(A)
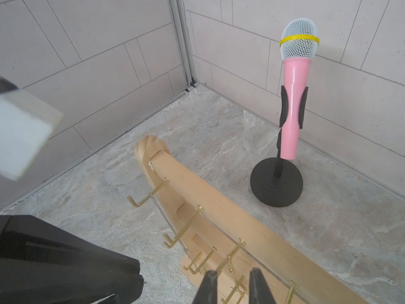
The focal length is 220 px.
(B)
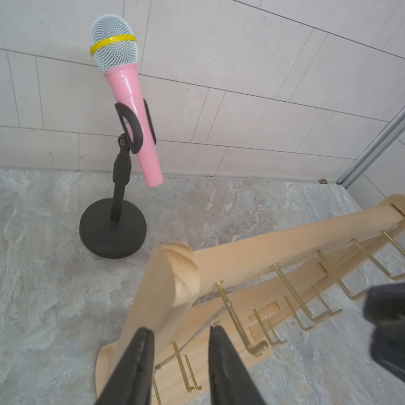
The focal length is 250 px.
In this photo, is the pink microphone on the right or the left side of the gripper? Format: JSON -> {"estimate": "left"}
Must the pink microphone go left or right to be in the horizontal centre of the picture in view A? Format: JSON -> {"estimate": "left"}
